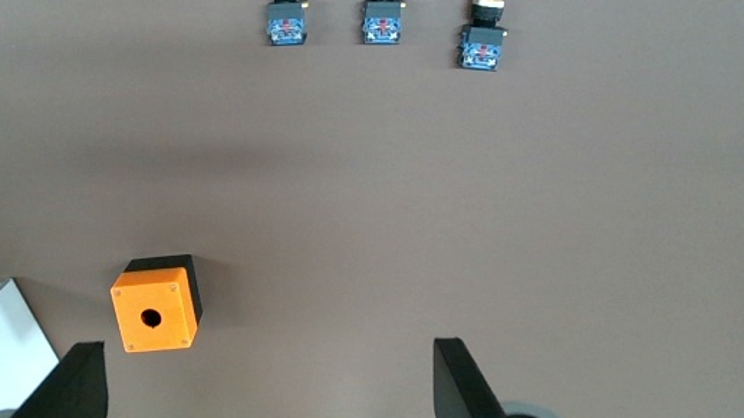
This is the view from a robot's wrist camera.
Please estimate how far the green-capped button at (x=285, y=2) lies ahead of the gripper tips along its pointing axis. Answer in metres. about 0.379 m
